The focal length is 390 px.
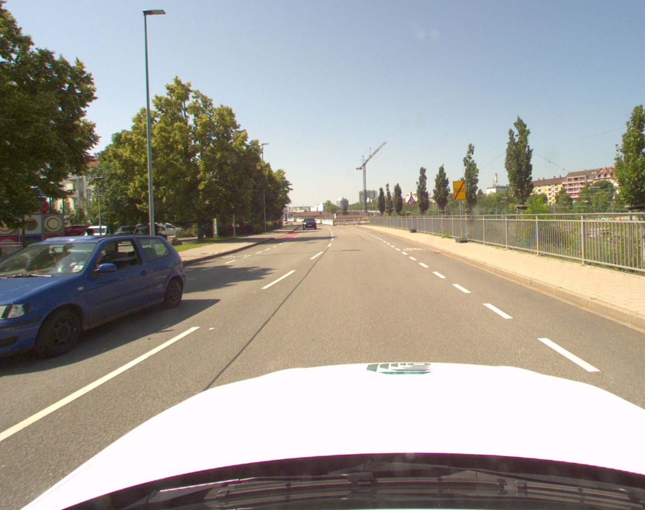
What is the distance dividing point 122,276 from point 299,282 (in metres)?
3.93

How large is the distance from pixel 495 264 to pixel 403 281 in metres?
3.00

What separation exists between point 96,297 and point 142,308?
101 centimetres

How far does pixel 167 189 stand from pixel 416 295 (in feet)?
80.4

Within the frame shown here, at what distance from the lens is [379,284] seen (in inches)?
346

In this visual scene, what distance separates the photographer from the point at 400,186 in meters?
50.4

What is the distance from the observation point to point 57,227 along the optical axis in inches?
1114

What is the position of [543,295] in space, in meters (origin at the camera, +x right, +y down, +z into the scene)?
(4.11, 0.76, 6.80)

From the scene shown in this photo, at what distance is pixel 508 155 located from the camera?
15.6m

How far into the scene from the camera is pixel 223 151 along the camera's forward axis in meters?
28.4

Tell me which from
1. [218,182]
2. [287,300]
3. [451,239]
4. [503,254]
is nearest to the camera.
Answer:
[287,300]

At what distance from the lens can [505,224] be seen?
14.1m

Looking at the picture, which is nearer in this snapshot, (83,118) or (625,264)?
(625,264)

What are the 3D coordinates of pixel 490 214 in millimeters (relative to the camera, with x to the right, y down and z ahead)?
(7922, -1836, 17363)

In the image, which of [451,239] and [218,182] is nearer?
[451,239]

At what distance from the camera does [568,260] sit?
10037 mm

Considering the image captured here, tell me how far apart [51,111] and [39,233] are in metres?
19.7

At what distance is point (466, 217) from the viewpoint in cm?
1850

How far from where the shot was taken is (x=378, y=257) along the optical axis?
14749 millimetres

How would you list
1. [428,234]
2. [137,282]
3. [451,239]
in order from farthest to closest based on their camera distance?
[428,234]
[451,239]
[137,282]

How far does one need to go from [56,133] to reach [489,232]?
1463 centimetres

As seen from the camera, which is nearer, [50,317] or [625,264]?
[50,317]

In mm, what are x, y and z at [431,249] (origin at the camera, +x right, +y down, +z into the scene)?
(4940, -229, 17054)
